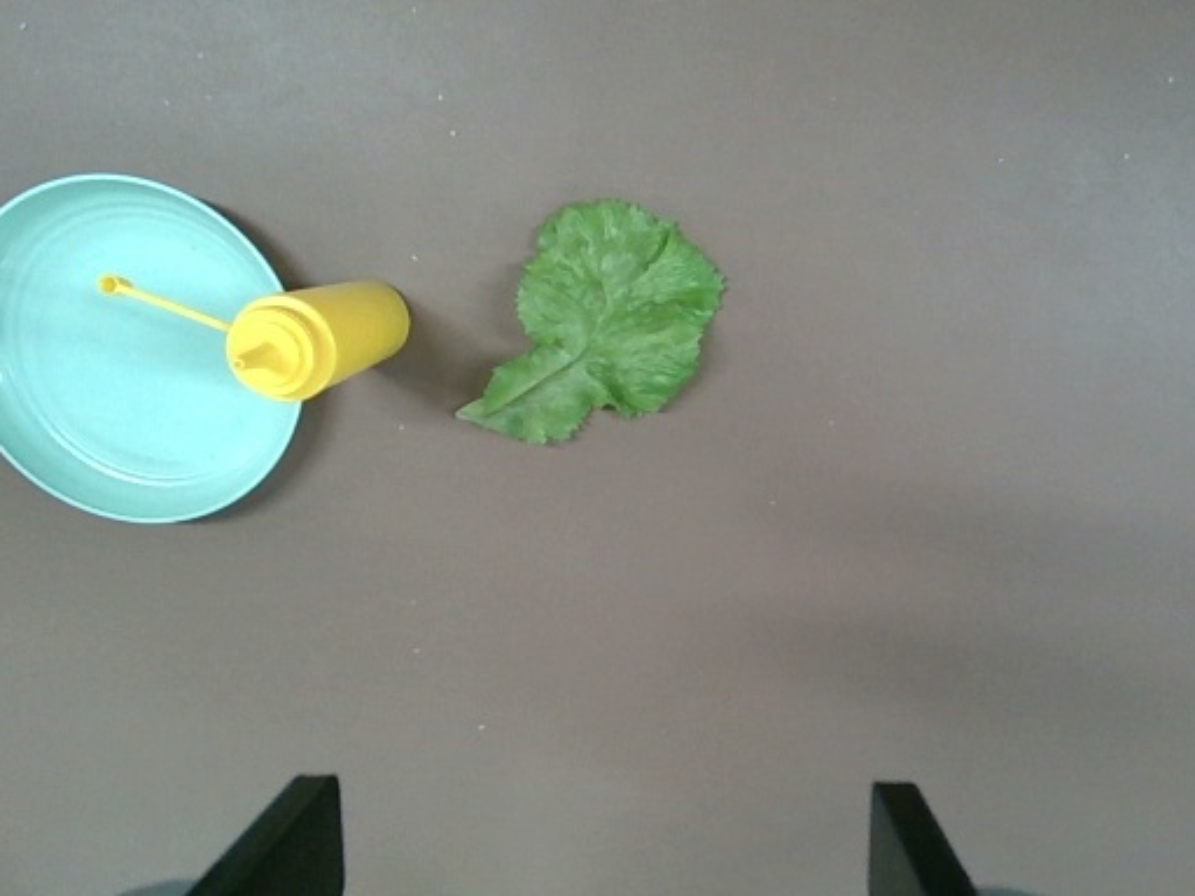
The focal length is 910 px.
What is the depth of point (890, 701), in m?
0.599
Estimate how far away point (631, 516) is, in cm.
56.4
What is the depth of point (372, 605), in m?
0.577
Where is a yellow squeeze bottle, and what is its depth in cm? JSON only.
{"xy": [325, 337], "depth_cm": 40.0}
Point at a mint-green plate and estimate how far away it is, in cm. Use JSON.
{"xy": [87, 376], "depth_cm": 53.1}
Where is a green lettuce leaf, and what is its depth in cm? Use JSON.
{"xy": [608, 323], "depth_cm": 52.6}
